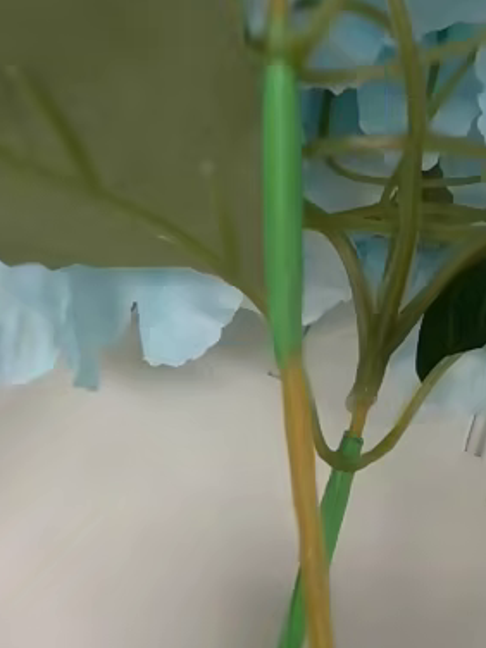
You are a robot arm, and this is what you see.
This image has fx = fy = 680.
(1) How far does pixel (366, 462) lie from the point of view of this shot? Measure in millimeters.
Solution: about 187mm
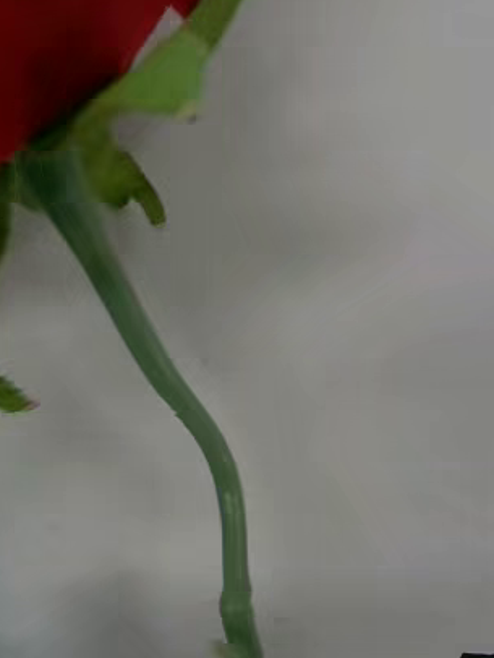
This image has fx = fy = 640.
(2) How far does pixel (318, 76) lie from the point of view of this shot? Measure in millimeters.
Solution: about 123mm
